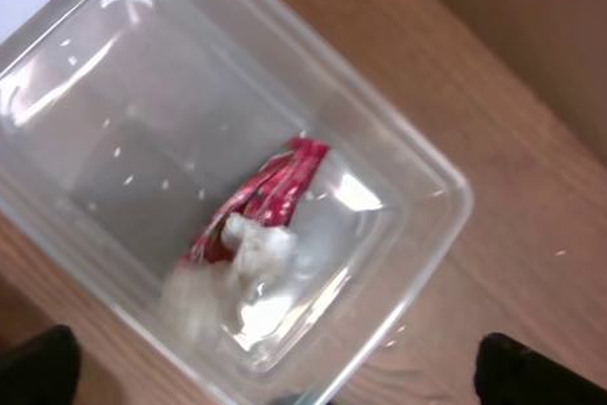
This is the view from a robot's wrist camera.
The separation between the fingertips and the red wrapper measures 21 cm.
